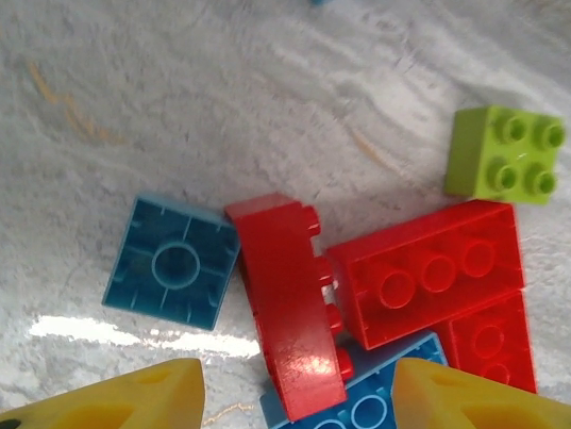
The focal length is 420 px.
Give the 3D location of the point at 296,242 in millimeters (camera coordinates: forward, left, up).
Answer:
(115, -3, -8)

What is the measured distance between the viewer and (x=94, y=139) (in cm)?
12.9

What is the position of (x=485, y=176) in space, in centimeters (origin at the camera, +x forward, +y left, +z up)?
(14.2, -6.9, 1.3)

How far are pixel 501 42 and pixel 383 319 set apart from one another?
114mm

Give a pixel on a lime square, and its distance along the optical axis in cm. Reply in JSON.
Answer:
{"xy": [505, 154], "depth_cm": 14.3}

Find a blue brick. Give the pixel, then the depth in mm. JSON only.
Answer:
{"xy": [357, 419], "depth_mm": 139}

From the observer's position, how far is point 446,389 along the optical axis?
7.3 cm

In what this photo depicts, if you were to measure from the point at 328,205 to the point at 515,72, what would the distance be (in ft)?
0.30

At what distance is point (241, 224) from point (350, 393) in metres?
0.07

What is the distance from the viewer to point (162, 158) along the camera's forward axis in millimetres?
134

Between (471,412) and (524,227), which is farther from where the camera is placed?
(524,227)

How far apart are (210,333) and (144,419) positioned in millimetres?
83

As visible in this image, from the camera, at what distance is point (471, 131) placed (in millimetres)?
147

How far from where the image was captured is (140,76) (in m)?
0.13

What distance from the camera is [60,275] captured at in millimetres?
132

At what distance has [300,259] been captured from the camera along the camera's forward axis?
11.6cm

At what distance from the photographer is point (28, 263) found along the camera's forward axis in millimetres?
129

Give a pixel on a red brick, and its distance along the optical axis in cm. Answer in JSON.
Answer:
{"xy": [287, 302], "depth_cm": 11.7}

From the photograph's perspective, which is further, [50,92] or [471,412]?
[50,92]

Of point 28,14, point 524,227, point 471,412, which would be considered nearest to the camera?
point 471,412
